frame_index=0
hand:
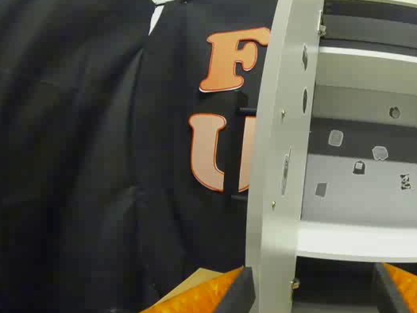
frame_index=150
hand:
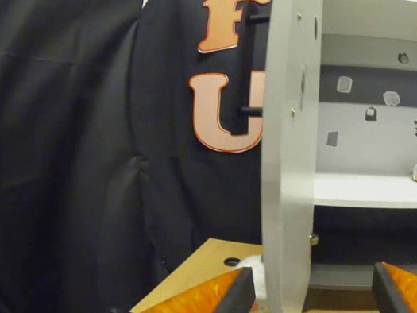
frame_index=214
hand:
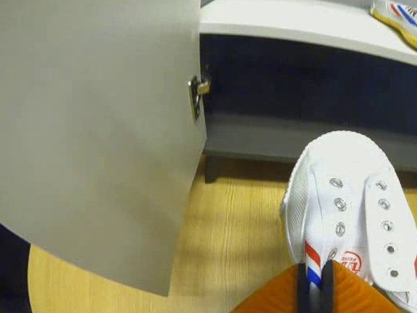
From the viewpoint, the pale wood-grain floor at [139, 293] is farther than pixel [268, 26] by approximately 7.9 centimetres.
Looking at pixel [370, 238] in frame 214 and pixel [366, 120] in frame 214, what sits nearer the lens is pixel [370, 238] in frame 214.
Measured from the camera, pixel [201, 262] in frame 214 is 36.7 centimetres away.
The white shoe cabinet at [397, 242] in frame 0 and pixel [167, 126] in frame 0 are 93.0 centimetres apart.
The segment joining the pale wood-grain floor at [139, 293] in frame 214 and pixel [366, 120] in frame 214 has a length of 50.3 centimetres.
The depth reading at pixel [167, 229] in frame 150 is 102.0 centimetres.
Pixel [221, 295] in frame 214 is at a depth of 32.7 centimetres.
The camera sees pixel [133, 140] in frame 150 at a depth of 95.0 centimetres.
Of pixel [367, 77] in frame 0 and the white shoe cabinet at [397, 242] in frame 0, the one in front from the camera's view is the white shoe cabinet at [397, 242] in frame 0.
